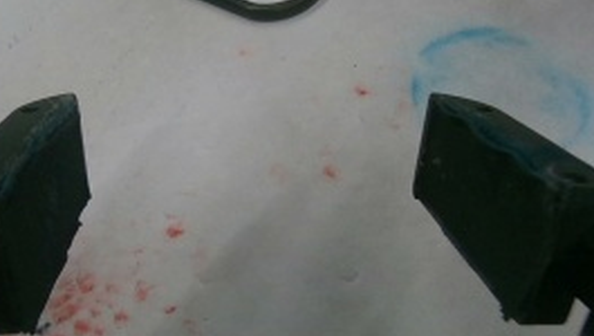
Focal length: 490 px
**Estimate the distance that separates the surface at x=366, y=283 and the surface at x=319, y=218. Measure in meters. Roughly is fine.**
0.02 m.

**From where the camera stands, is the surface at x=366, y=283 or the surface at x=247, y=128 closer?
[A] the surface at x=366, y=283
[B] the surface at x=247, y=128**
A

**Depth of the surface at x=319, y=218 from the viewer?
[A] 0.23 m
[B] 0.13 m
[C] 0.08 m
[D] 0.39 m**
B

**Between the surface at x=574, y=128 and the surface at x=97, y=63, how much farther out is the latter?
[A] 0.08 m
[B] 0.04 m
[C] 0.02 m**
C

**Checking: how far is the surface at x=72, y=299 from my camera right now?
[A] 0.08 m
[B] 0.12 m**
B

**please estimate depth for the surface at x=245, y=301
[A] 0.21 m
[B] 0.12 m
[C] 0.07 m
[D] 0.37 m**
B

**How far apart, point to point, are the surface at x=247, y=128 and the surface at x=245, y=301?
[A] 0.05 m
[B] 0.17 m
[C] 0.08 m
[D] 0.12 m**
A

